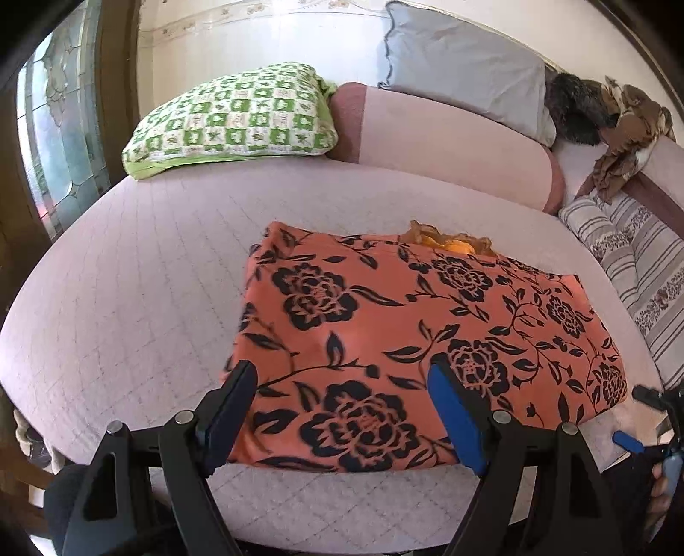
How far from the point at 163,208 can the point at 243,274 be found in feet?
0.841

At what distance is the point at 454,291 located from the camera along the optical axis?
265 mm

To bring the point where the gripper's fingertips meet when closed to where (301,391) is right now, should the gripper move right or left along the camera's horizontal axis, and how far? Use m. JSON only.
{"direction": "left", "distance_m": 0.027}

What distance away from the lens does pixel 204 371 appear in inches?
7.49

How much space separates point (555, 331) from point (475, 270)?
131 mm

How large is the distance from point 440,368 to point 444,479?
0.129m

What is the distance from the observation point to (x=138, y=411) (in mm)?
151

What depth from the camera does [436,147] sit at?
605 mm

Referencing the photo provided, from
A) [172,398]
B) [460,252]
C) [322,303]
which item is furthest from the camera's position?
[460,252]

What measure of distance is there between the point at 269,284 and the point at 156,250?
0.200m

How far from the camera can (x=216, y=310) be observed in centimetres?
23.5

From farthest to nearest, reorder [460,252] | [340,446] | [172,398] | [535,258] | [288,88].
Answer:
1. [288,88]
2. [535,258]
3. [460,252]
4. [172,398]
5. [340,446]

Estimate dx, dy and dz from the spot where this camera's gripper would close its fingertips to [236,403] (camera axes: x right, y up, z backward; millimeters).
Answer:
(-37, -5, 48)

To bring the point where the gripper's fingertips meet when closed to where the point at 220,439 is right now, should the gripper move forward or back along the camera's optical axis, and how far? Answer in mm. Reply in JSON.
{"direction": "back", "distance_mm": 64}

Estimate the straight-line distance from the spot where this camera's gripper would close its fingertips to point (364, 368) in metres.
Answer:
0.065

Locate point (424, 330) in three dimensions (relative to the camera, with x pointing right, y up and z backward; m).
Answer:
(0.073, -0.032, -0.220)

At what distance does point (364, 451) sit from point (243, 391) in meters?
0.100

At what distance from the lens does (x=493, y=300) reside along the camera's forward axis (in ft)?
0.864

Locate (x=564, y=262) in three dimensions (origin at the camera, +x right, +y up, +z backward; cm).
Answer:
(47.7, 6.5, -41.0)

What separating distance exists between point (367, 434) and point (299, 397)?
52 millimetres

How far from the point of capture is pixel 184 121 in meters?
0.407

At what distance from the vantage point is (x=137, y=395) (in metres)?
0.160

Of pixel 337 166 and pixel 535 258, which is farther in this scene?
pixel 337 166

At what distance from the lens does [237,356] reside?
177mm

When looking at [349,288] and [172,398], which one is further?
[349,288]

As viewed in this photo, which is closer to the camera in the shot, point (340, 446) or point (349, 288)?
point (340, 446)

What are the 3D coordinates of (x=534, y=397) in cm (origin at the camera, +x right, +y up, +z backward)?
(17.2, -9.3, -17.4)
